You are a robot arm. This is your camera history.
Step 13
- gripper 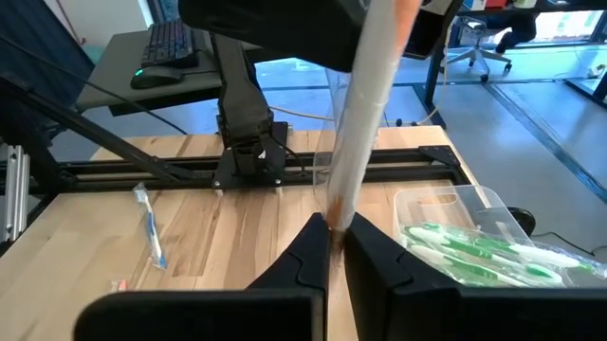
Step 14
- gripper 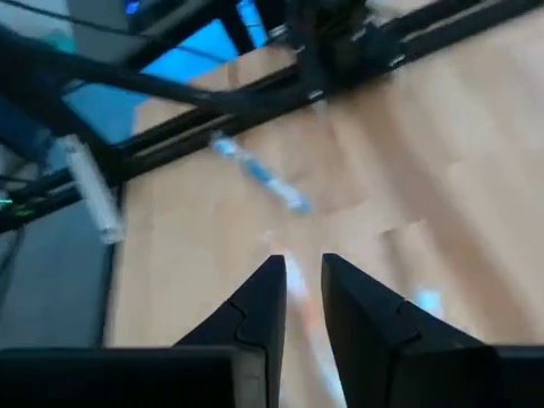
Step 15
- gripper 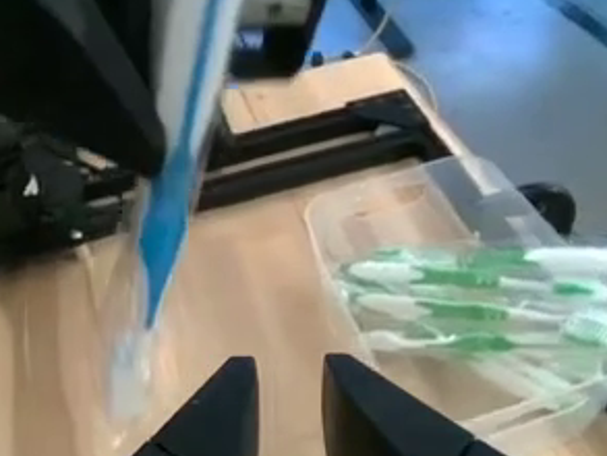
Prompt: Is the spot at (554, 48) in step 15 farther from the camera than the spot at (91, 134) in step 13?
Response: Yes

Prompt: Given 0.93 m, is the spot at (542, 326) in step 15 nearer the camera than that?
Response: Yes

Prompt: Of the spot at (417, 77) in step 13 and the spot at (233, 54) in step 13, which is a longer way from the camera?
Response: The spot at (417, 77) in step 13

